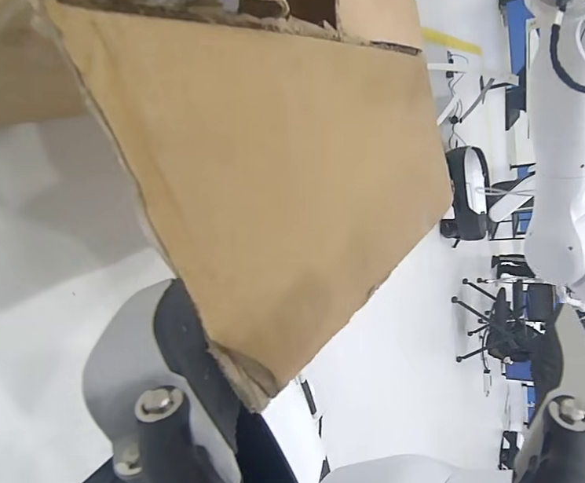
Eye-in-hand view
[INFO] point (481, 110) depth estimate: 342 cm
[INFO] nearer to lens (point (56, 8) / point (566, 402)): point (566, 402)
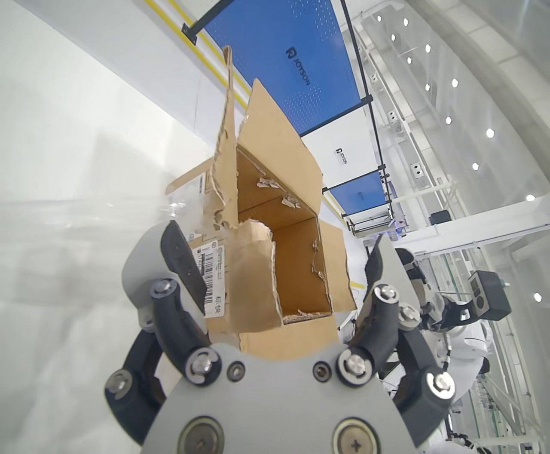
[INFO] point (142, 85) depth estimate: 110 cm
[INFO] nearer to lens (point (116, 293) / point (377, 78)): point (116, 293)
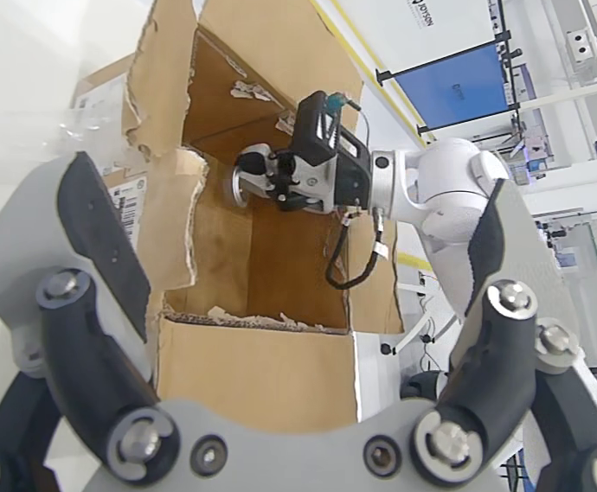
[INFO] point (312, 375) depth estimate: 41 cm
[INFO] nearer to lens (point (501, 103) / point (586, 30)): point (501, 103)
